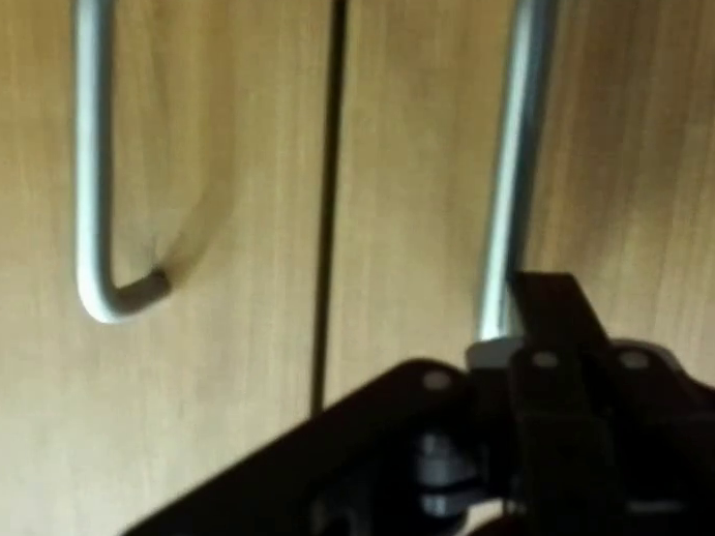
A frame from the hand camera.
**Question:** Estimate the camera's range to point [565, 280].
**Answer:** 6.2 inches

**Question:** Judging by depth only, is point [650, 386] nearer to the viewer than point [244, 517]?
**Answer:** No

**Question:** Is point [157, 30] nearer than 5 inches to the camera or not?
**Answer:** No

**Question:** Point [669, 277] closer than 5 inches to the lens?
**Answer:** No

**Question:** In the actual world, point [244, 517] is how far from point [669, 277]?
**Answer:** 5.6 inches

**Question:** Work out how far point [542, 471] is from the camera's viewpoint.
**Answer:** 3.6 inches

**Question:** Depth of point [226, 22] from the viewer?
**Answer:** 8.4 inches

